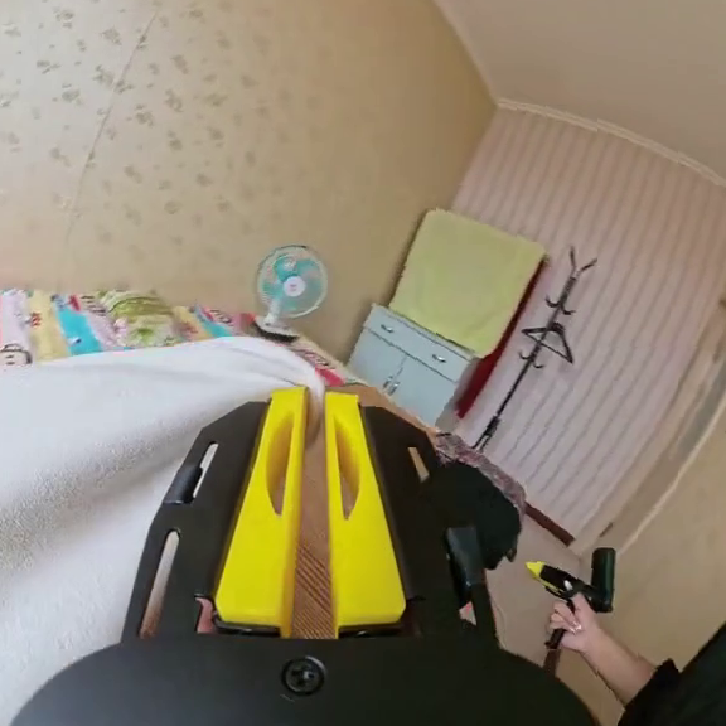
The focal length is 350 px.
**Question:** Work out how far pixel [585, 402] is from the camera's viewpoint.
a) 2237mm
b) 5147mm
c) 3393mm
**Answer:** c

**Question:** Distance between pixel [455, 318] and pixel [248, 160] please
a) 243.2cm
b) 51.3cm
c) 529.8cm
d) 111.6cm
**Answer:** a

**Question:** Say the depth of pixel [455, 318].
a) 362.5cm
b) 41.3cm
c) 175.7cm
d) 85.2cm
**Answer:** a

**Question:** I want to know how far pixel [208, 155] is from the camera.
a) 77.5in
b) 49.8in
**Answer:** a

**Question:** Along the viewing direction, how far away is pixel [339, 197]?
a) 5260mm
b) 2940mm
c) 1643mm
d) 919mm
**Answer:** b

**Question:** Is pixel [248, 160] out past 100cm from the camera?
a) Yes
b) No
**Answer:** a

